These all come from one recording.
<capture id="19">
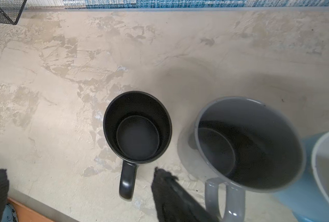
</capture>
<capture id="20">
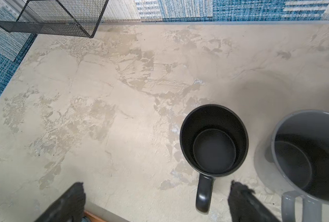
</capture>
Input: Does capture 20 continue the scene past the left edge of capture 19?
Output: yes
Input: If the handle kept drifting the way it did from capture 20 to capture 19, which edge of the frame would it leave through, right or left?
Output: left
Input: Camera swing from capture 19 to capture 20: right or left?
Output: left
